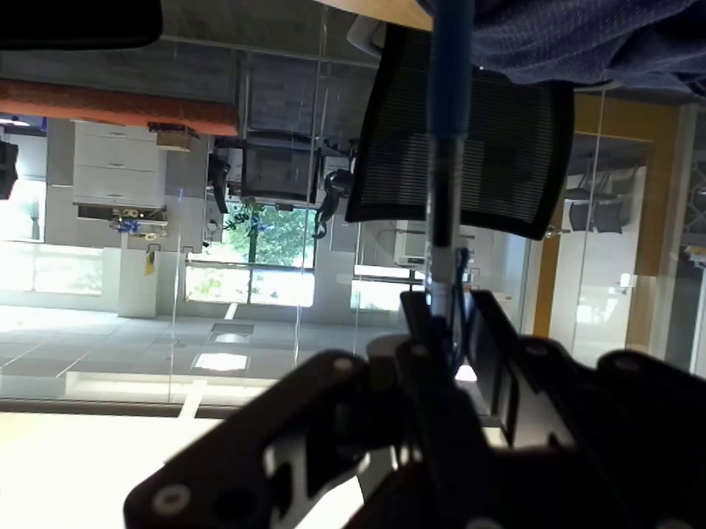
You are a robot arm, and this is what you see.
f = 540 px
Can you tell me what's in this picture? It's an upside-down view of an office with glass walls, a black chair and bright windows, with a black gripper holding a slim pen-like object with a blue section in front.
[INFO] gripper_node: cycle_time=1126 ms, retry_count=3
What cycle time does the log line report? The log line reports a cycle time of 1126 ms.
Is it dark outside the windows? No, bright daylight is coming through the windows.
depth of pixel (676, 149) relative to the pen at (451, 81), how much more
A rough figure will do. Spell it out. fourteen feet
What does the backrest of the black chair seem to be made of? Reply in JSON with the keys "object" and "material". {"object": "chair backrest", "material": "mesh"}
